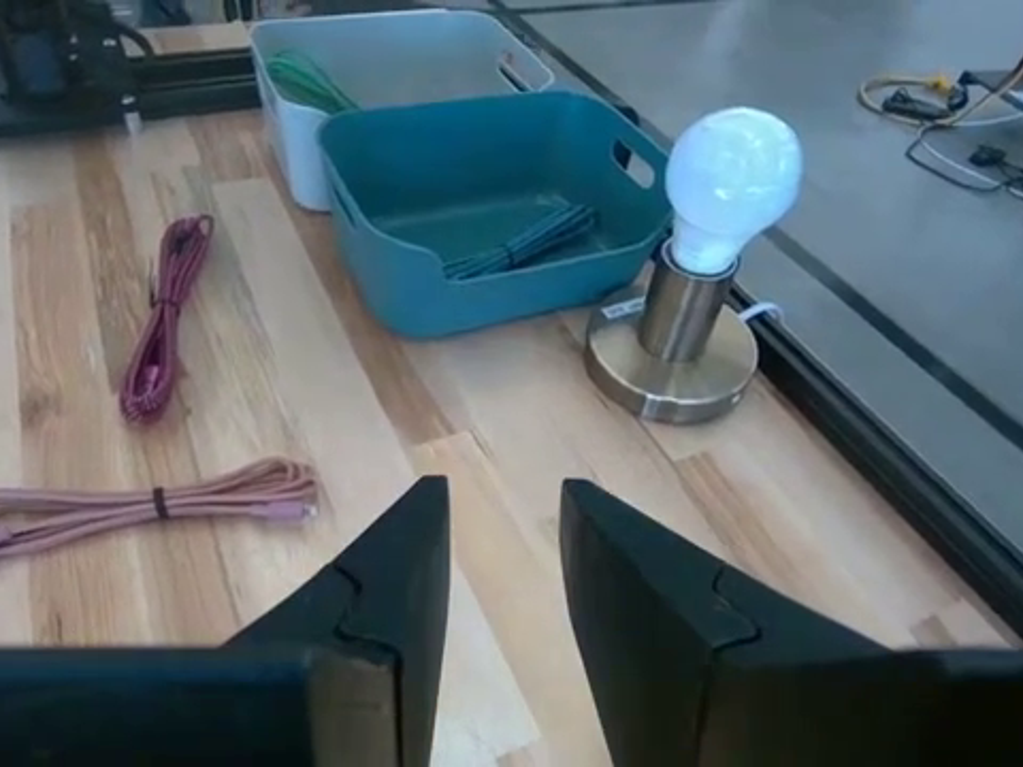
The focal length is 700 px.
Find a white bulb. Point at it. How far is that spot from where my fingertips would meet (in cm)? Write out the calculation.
Where the fingertips would meet: pixel (508, 505), depth ~ 10.9 cm
White bulb: pixel (734, 169), depth ~ 30.0 cm
Forward = object depth - fingertip depth = 30.0 - 10.9 = 19.1 cm
Right of the fingertips ~ 11.6 cm
Down from the fingertips ~ -11.3 cm
Distance = sqrt(forward**2 + right**2 + down**2) = sqrt(19.1**2 + 11.6**2 + (-11.3)**2) = 25.0 cm
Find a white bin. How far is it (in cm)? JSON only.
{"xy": [403, 56], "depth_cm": 55.1}
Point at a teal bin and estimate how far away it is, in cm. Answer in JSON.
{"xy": [450, 171], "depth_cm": 47.4}
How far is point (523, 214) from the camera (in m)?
0.500
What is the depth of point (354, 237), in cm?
37.5
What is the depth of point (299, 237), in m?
0.465
